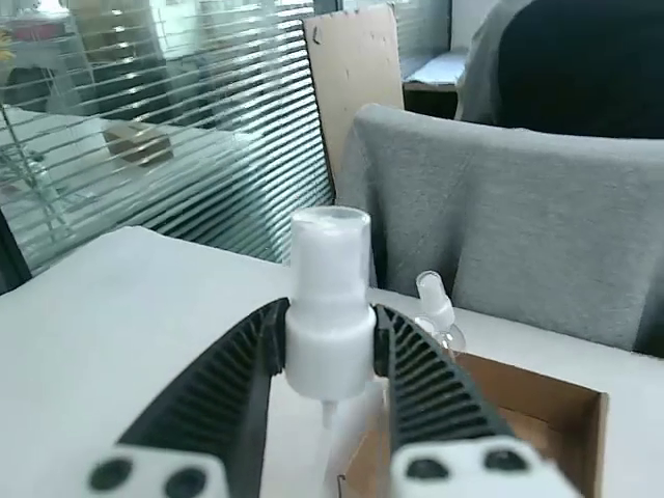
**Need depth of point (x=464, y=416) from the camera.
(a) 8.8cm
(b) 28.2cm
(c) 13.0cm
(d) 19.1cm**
(a) 8.8cm

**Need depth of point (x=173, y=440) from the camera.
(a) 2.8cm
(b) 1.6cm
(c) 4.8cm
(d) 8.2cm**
(d) 8.2cm

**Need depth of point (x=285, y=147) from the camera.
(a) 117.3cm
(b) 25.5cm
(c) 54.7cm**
(a) 117.3cm

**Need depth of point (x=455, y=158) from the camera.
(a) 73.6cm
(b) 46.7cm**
(b) 46.7cm

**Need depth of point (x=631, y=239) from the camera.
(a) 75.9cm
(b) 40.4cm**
(b) 40.4cm

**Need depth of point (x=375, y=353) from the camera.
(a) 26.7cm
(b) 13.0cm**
(b) 13.0cm

